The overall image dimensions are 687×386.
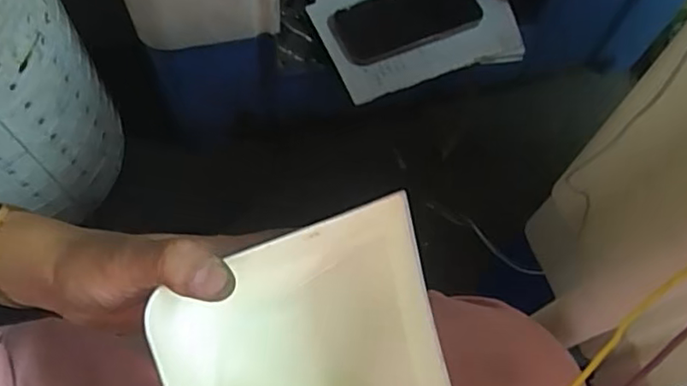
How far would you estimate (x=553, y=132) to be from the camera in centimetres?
84.6

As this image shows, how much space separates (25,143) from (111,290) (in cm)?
39.6

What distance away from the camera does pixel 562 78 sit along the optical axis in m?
0.873

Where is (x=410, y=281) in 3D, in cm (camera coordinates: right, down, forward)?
(3.2, 4.3, 28.5)

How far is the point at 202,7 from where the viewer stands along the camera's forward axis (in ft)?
1.869

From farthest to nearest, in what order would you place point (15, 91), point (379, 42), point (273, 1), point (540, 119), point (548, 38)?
point (540, 119) → point (548, 38) → point (379, 42) → point (273, 1) → point (15, 91)

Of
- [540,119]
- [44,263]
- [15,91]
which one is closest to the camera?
[44,263]

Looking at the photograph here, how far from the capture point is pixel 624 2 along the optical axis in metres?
0.746

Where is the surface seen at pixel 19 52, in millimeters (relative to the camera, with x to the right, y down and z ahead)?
(-286, -124, 507)

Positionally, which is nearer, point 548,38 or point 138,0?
point 138,0

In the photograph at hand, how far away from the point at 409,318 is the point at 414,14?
1.630ft

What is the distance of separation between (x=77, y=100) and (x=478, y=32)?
455 millimetres

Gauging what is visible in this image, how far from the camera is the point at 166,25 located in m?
0.576

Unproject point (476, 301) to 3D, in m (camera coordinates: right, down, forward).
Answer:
(0.086, 0.071, 0.384)

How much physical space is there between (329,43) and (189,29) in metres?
0.171

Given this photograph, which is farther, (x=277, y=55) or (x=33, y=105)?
(x=277, y=55)

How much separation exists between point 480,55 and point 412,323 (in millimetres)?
476

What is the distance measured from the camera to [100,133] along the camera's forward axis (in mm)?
675

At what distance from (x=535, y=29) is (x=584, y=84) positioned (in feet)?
0.547

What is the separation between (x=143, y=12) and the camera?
1.842 feet

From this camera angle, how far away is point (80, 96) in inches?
24.35

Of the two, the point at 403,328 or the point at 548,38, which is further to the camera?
the point at 548,38

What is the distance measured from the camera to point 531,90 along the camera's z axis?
85.9 centimetres
